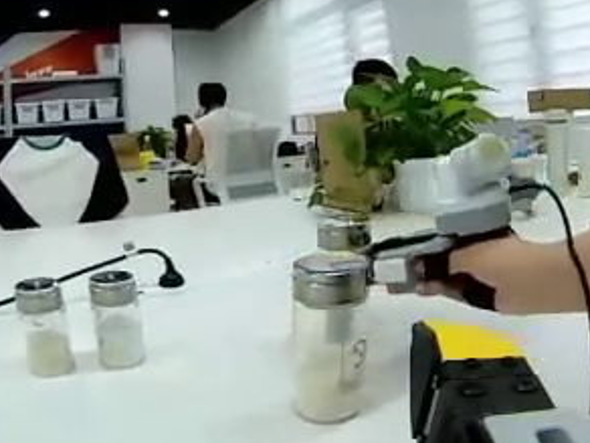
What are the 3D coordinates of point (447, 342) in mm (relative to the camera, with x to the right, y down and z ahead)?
(41, 32, 104)

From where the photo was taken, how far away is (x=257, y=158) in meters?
2.839

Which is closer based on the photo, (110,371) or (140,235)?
(110,371)

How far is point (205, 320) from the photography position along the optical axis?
0.482 meters

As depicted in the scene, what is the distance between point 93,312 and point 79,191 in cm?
89.4

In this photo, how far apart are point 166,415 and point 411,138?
0.781 m

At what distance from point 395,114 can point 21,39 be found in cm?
499.7

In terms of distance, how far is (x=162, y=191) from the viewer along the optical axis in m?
2.784

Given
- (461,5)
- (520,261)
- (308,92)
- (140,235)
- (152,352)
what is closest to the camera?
(520,261)

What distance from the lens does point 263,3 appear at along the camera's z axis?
427.1 cm

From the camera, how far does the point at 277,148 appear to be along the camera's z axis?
10.394ft

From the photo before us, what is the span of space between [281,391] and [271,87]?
4.385 m

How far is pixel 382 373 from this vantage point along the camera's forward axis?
358mm

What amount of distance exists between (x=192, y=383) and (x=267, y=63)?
446.6cm

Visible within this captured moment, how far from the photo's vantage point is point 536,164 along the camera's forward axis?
1138 millimetres

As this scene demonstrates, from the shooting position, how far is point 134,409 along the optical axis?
0.990 ft

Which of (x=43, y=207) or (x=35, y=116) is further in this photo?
(x=35, y=116)

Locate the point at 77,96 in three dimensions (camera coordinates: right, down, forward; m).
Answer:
(-2.515, -1.423, 4.327)

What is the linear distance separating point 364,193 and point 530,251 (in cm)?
72.4

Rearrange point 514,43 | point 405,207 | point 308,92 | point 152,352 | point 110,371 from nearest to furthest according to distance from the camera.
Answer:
point 110,371, point 152,352, point 405,207, point 514,43, point 308,92

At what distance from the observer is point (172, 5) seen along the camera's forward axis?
4.724m

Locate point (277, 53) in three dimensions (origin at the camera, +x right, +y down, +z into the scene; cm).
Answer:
(-14.4, -174.3, 421.4)

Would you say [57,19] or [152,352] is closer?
[152,352]
